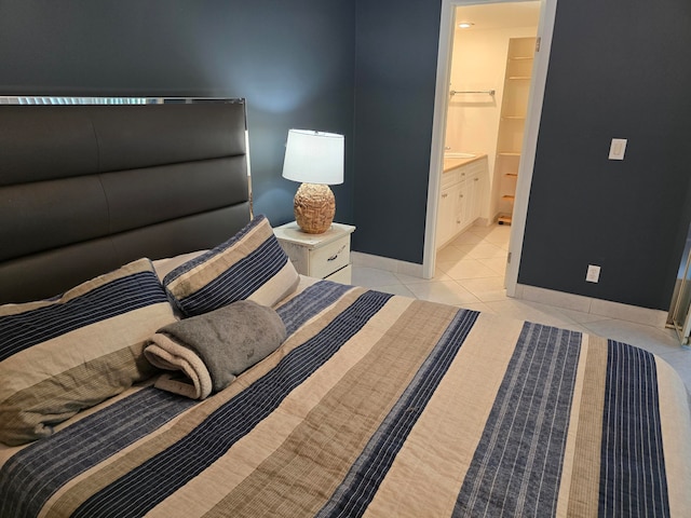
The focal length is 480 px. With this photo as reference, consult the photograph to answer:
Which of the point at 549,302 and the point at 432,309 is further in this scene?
the point at 549,302

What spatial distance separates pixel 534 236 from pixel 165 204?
2.58m

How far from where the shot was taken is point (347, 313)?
2.05 meters

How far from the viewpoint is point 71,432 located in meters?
1.31

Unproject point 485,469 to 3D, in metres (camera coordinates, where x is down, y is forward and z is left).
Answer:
(0.53, 1.20, -0.35)

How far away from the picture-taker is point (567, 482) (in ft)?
3.80

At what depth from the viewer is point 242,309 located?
1759 mm

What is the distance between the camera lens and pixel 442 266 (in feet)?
14.2

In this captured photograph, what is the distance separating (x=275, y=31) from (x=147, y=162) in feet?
4.49

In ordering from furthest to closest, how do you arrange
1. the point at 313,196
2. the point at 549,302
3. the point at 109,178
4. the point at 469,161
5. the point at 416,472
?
1. the point at 469,161
2. the point at 549,302
3. the point at 313,196
4. the point at 109,178
5. the point at 416,472

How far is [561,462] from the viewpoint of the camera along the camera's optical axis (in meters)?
1.22

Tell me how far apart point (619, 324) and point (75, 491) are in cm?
331

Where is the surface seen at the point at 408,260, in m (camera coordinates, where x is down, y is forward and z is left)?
(0.01, 4.09, -0.54)

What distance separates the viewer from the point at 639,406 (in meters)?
1.46

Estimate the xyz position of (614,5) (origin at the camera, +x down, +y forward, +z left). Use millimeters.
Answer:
(-1530, 2893, -1628)

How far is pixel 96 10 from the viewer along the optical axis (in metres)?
1.92

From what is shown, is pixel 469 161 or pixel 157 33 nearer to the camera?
pixel 157 33

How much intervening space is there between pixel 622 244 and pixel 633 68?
1.11m

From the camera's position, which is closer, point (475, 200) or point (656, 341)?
point (656, 341)

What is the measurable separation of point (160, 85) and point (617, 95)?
8.84ft

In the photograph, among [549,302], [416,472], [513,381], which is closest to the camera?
[416,472]

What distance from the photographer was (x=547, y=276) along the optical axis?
3537mm

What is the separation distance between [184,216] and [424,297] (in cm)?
200
